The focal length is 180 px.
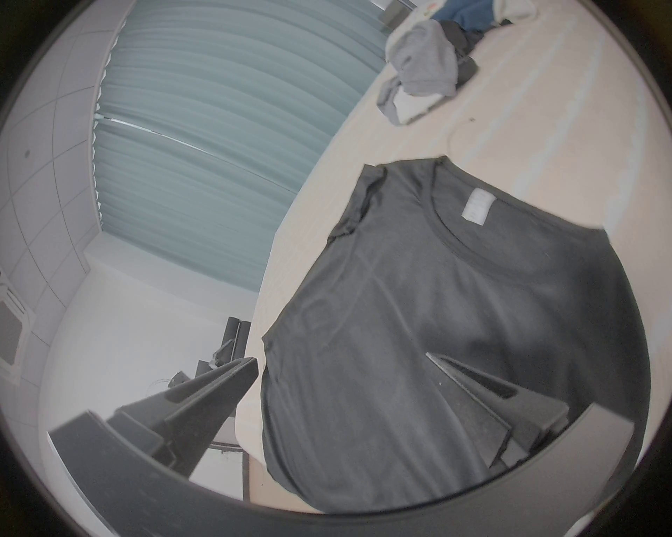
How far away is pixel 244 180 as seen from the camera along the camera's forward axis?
1.413 m

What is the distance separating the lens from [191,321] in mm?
1926

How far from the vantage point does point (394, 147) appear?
0.290 metres

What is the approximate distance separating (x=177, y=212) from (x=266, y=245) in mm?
1079

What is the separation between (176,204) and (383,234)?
2.193 meters

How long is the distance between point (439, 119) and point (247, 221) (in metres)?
1.866

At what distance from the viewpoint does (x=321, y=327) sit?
286mm

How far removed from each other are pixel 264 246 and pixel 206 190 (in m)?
0.855

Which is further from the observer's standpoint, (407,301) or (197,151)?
(197,151)

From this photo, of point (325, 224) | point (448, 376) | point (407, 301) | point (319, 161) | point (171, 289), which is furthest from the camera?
point (171, 289)

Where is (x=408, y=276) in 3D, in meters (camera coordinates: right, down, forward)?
(0.074, 0.007, 0.177)

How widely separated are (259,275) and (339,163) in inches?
82.25

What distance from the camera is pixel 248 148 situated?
1.221m

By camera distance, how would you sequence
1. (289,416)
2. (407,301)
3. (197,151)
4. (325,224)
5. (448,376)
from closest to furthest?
(448,376) < (407,301) < (289,416) < (325,224) < (197,151)

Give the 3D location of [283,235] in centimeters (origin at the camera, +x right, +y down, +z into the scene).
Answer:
(-30.0, -19.3, 100.9)

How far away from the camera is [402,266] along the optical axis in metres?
0.188

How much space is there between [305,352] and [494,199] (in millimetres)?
335

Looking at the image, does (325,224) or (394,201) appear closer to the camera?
(394,201)

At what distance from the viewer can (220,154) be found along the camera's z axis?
3.960 ft

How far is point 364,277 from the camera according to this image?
0.776ft

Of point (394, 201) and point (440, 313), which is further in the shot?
point (394, 201)

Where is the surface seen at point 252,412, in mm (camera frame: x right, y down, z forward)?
(-269, 460, 457)

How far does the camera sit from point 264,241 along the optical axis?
75.80 inches
